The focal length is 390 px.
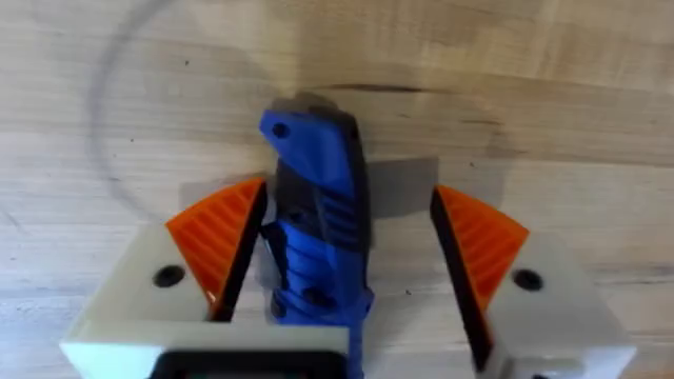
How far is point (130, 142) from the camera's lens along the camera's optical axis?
18.4 cm

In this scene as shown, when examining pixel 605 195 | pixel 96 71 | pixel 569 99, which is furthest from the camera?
pixel 605 195

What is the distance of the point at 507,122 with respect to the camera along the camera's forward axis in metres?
0.22

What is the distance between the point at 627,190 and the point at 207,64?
267 millimetres

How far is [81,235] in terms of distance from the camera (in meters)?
0.20

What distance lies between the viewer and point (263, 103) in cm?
18.9

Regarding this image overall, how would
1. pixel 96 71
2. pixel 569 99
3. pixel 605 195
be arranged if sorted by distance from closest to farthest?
pixel 96 71 < pixel 569 99 < pixel 605 195

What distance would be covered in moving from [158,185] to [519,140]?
20.0 centimetres

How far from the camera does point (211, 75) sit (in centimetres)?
18.0

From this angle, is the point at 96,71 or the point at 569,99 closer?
the point at 96,71

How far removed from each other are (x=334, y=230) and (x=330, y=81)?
0.241ft

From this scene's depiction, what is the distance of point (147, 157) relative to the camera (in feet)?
0.62

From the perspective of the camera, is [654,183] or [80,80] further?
[654,183]

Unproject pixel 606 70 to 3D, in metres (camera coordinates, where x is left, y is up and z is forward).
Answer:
(-0.150, 0.065, 0.218)

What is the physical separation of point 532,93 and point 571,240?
0.11 m

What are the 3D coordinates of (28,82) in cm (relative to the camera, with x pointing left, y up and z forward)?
(13.6, 4.4, 16.7)

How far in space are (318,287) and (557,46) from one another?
0.591 ft

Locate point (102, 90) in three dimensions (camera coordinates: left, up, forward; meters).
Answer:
(0.108, 0.043, 0.174)

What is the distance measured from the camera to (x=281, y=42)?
180 millimetres

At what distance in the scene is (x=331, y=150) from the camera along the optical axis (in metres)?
0.18

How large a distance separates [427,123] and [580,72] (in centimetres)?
9.3

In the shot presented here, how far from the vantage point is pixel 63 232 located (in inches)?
7.64
